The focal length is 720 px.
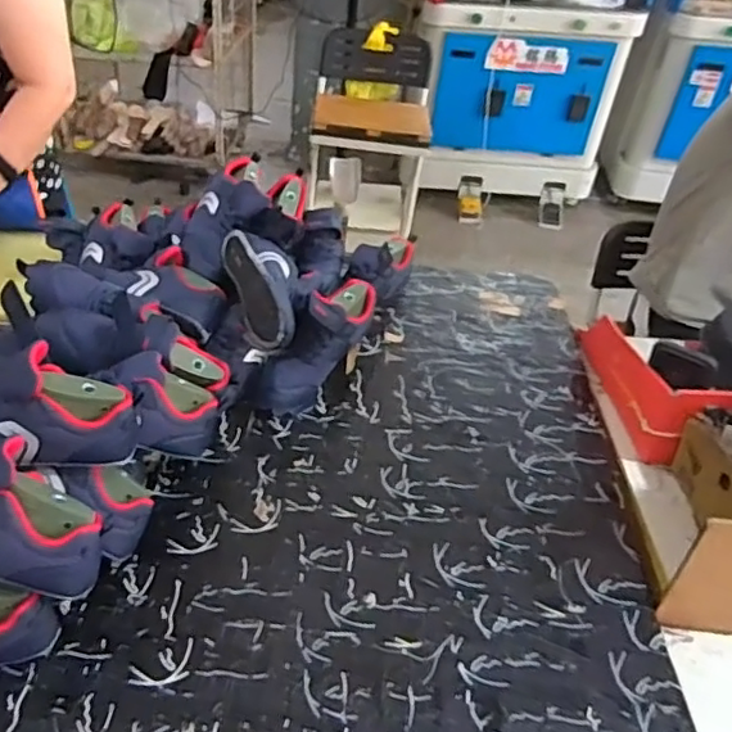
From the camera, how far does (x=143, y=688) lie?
0.678 meters

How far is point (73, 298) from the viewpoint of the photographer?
942 mm

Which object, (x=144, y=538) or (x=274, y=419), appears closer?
(x=144, y=538)

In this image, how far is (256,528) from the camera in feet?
2.808

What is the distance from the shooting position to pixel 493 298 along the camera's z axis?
130.3cm

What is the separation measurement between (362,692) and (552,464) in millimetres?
425

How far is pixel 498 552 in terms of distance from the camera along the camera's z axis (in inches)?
33.85

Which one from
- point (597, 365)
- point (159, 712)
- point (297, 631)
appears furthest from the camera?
point (597, 365)

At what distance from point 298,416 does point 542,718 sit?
480mm

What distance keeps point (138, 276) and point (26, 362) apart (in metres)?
0.359

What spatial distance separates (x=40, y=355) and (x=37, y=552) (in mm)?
198

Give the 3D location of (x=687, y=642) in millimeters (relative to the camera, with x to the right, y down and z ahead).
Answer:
(346, 304, 834)

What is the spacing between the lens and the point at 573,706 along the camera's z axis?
0.724 meters

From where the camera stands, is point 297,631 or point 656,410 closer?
point 297,631

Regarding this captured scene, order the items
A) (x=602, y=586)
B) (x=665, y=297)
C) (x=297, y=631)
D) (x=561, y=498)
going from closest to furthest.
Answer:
1. (x=297, y=631)
2. (x=602, y=586)
3. (x=561, y=498)
4. (x=665, y=297)

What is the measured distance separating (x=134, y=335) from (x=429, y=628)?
483mm

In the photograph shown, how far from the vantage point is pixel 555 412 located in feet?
3.533

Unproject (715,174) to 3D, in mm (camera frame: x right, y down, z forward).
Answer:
(658, -366, 1485)

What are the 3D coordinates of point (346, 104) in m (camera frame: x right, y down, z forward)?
(-0.084, -0.944, 2.639)

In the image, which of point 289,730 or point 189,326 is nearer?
point 289,730

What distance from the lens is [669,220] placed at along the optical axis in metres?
1.592

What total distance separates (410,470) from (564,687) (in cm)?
31.1

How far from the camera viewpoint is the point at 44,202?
4.552ft
